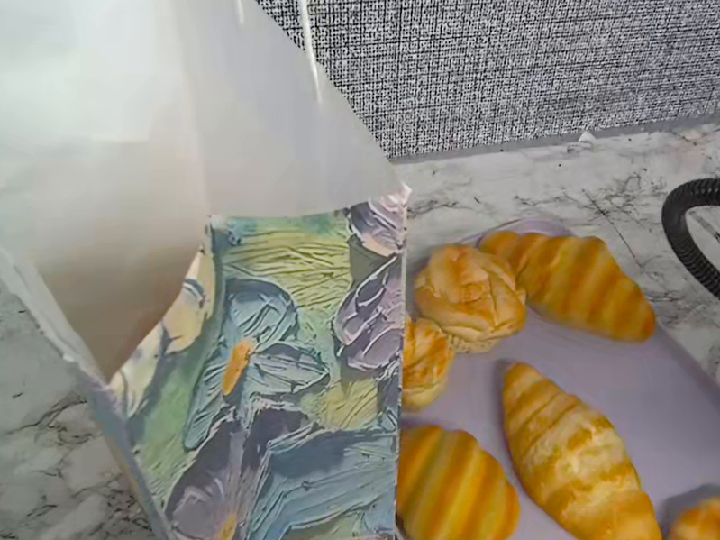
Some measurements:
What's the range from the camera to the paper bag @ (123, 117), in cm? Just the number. 33.0
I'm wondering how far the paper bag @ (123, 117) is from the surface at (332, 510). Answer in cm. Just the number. 21.7
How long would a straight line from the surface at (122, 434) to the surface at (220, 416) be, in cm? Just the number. 4.1
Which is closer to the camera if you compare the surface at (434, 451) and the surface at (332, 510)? surface at (332, 510)
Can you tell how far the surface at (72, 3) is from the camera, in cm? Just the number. 28.8
